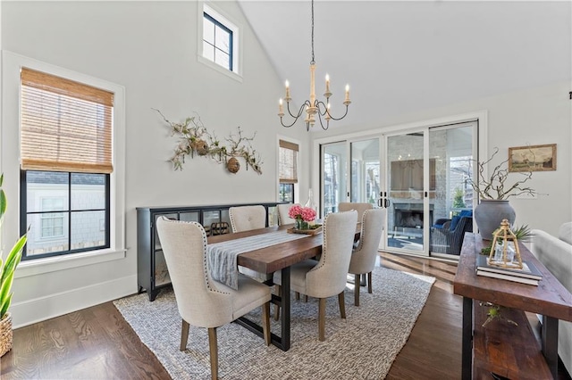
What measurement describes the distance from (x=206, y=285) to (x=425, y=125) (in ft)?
14.2

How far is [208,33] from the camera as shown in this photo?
3.82m

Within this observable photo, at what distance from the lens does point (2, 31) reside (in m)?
2.05

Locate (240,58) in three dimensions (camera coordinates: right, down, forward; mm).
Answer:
(-756, -2209, 4176)

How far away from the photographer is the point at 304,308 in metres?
2.45

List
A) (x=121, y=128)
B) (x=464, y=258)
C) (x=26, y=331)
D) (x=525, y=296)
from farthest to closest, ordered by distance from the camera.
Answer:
(x=121, y=128), (x=26, y=331), (x=464, y=258), (x=525, y=296)

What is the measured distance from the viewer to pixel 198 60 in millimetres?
3521

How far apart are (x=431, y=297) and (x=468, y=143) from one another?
2.67 m

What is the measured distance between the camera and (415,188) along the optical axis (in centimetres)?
445

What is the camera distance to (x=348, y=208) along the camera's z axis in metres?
3.61

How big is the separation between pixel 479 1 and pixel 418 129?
188cm

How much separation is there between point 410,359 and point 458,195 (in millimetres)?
3248

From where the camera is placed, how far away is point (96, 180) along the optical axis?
2.66m

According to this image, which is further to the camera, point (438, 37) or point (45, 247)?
point (438, 37)

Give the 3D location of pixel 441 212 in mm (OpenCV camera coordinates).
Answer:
(2638, 388, 4238)

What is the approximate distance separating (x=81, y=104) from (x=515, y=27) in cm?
490

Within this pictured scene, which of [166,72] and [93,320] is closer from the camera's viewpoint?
[93,320]

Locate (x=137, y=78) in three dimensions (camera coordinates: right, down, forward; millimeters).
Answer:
(-1725, -1290, 2889)

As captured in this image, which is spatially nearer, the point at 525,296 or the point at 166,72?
the point at 525,296

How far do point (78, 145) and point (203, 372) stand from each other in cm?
237

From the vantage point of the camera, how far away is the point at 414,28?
3305 millimetres

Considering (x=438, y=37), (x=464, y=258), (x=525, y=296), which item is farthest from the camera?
(x=438, y=37)

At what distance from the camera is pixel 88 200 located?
262cm
